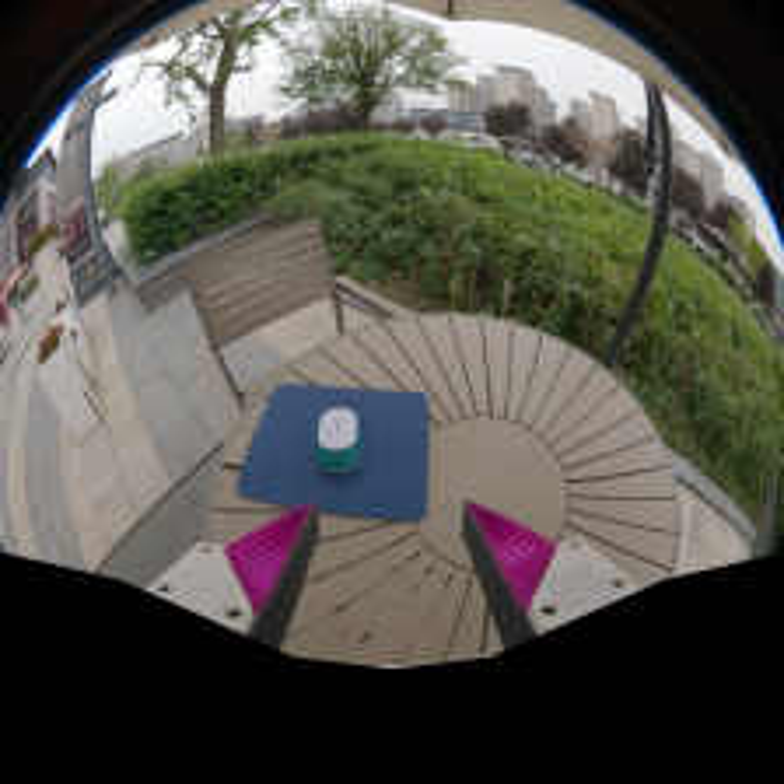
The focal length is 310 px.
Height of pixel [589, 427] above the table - 0.0 cm
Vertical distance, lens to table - 37.1 cm
